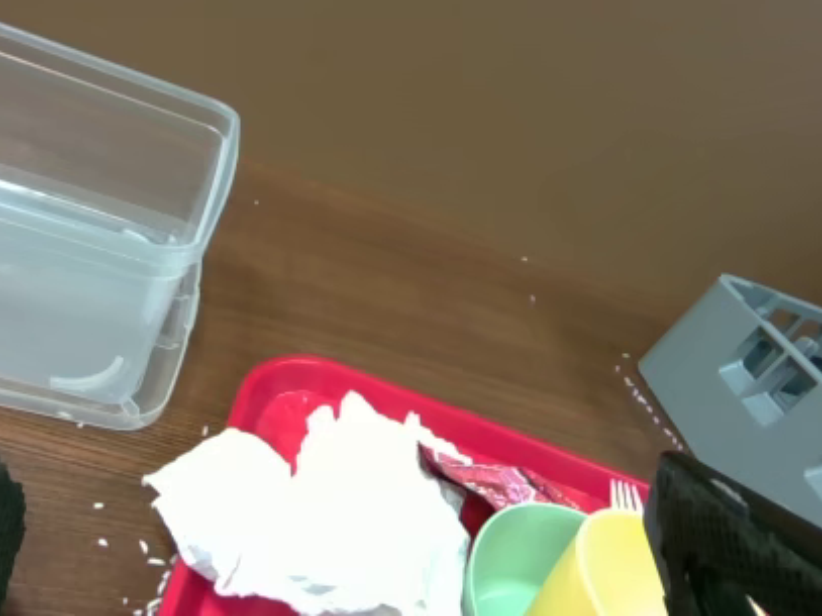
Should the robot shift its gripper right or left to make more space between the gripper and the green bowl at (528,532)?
Left
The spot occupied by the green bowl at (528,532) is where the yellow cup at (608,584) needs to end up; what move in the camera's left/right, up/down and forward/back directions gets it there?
Left by 0.021 meters, up by 0.005 meters and forward by 0.039 meters
